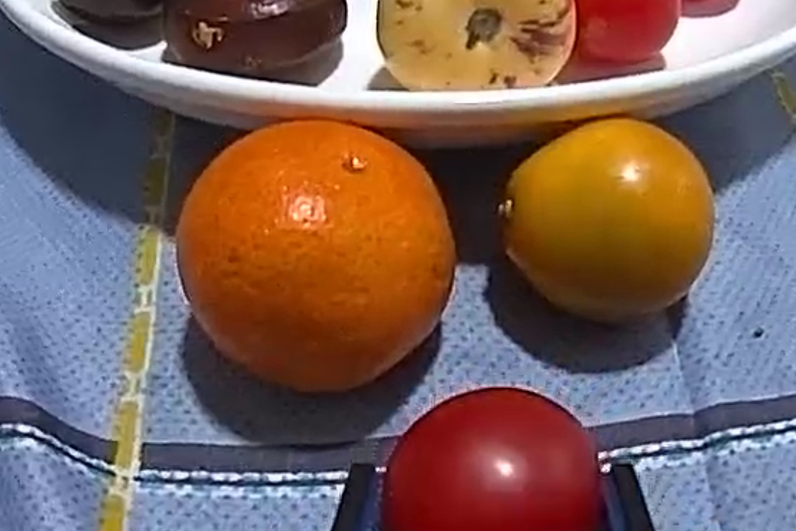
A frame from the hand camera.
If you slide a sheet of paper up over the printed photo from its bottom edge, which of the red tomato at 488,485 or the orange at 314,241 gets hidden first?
The red tomato
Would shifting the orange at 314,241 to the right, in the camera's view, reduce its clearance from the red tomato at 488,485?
Yes
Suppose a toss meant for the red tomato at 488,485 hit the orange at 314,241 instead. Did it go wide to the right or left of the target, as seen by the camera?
Left
